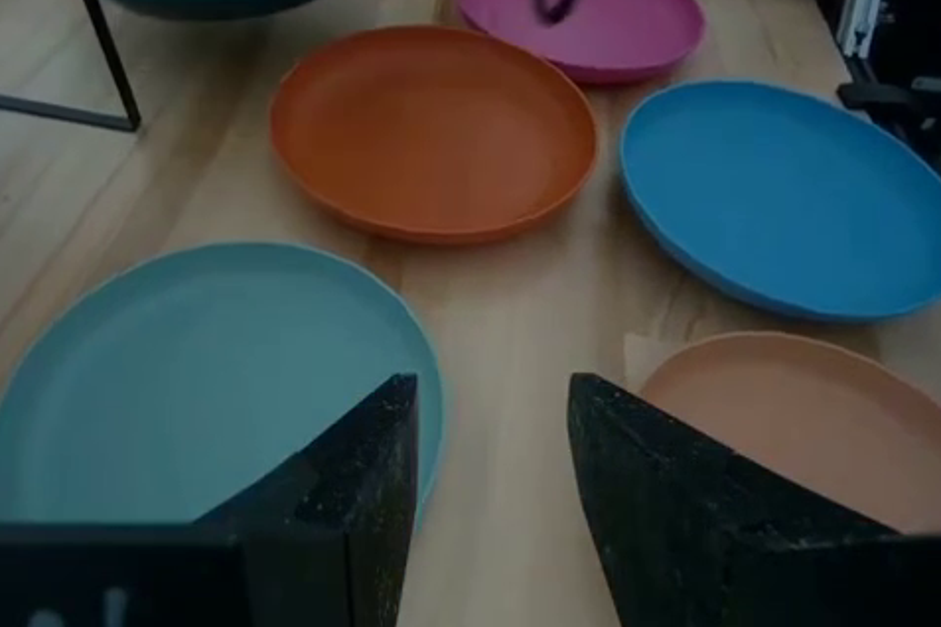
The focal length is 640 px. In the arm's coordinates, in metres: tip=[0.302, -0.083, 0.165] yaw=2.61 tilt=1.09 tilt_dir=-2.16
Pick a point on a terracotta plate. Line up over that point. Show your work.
Terracotta plate: pixel (813, 426)
Spot straight below the gripper: below the image
Gap right in the image ≈ 0.194 m
Gap up in the image ≈ 0.106 m
Image right, in the arm's axes = (cos(yaw), sin(yaw)) = (cos(2.61), sin(2.61)) = (-0.862, 0.507)
Image up, in the arm's axes = (-sin(yaw), cos(yaw)) = (-0.507, -0.862)
Move = gap right × image right + gap up × image up = 0.194 × (-0.862, 0.507) + 0.106 × (-0.507, -0.862) = (-0.221, 0.007) m
Goal = tip + move = (0.302, -0.083) + (-0.221, 0.007) = (0.081, -0.076) m
Length of the move = √((-0.221)² + 0.007²) = 0.221 m
Lined up to begin with (within 0.02 m)? 0.221 ≥ 0.02, so no
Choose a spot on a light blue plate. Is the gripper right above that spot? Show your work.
Light blue plate: pixel (202, 389)
Spot straight below the gripper: below the image
Gap right in the image ≈ -0.104 m
Gap up in the image ≈ 0.108 m
Image right, in the arm's axes = (cos(yaw), sin(yaw)) = (cos(2.61), sin(2.61)) = (-0.862, 0.507)
Image up, in the arm's axes = (-sin(yaw), cos(yaw)) = (-0.507, -0.862)
Move = gap right × image right + gap up × image up = -0.104 × (-0.862, 0.507) + 0.108 × (-0.507, -0.862) = (0.035, -0.146) m
Goal = tip + move = (0.302, -0.083) + (0.035, -0.146) = (0.337, -0.229) m
Length of the move = √(0.035² + (-0.146)²) = 0.150 m
Lined up (within 0.02 m)? 0.150 ≥ 0.02, so no
